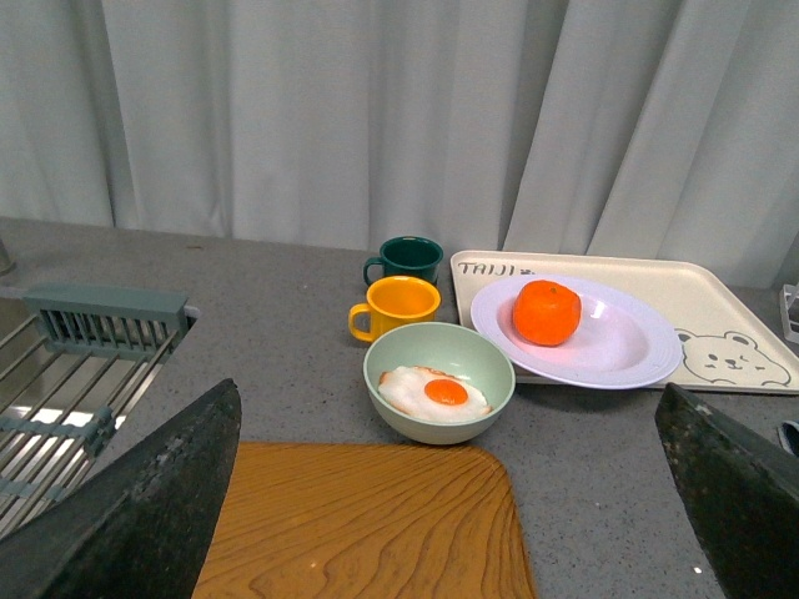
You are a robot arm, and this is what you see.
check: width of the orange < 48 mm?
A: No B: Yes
A
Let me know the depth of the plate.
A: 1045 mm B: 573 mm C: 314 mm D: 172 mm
B
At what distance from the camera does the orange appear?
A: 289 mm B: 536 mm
B
